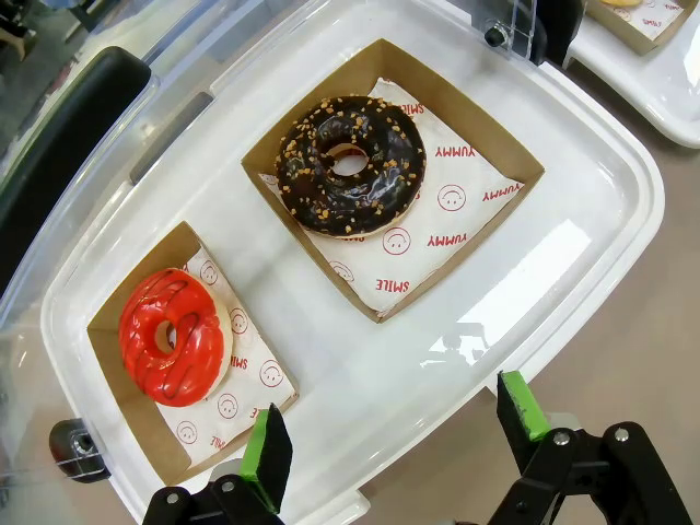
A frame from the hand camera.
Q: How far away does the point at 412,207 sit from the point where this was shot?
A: 9.4in
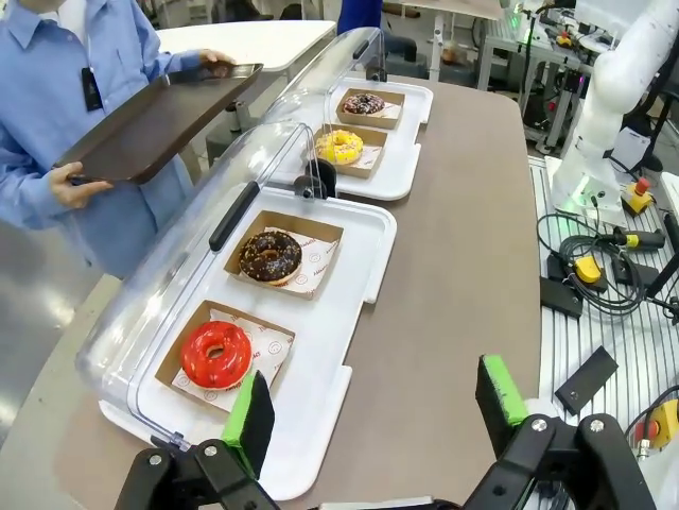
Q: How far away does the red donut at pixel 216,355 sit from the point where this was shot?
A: 17.9in
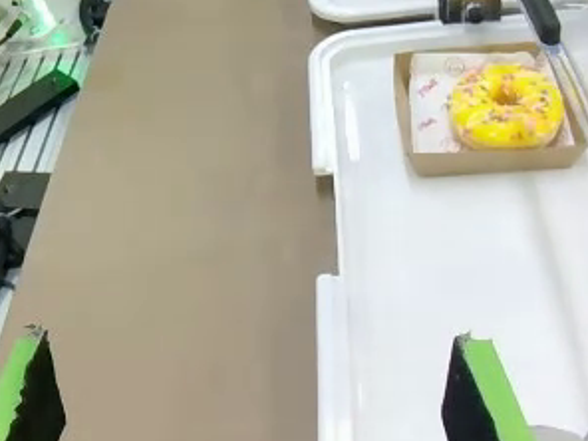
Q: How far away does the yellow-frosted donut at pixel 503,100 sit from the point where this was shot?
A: 21.9in
